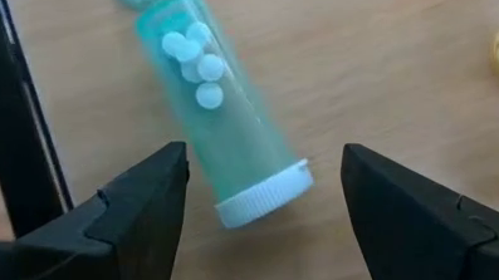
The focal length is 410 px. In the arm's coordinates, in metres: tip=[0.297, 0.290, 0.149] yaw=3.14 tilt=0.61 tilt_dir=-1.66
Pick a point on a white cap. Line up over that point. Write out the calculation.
White cap: at (280, 188)
Going straight down, the gripper lands at: (272, 163)
Offset right in the image ~ 0.000 m
Offset up in the image ~ -0.007 m
Image right, in the arm's axes = (cos(yaw), sin(yaw)) = (cos(3.14), sin(3.14)) = (-1.000, 0.002)
Image up, in the arm's axes = (-sin(yaw), cos(yaw)) = (-0.002, -1.000)
Move = offset right * image right + offset up * image up = 0.000 * (-1.000, 0.002) + (-0.007) * (-0.002, -1.000) = (0.000, 0.007) m
New position = tip + move = (0.297, 0.290) + (0.000, 0.007) = (0.297, 0.297) m
Distance to move = sqrt(0.000**2 + 0.007**2) = 0.007 m
Lined up already (within 0.02 m)? 0.007 < 0.02, so yes
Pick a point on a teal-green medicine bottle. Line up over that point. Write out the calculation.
Teal-green medicine bottle: at (259, 176)
Going straight down, the gripper lands at: (272, 163)
Offset right in the image ~ -0.004 m
Offset up in the image ~ -0.004 m
Image right, in the arm's axes = (cos(yaw), sin(yaw)) = (cos(3.14), sin(3.14)) = (-1.000, 0.002)
Image up, in the arm's axes = (-sin(yaw), cos(yaw)) = (-0.002, -1.000)
Move = offset right * image right + offset up * image up = -0.004 * (-1.000, 0.002) + (-0.004) * (-0.002, -1.000) = (0.004, 0.004) m
New position = tip + move = (0.297, 0.290) + (0.004, 0.004) = (0.301, 0.294) m
Distance to move = sqrt(0.004**2 + 0.004**2) = 0.006 m
Lined up already (within 0.02 m)? 0.006 < 0.02, so yes
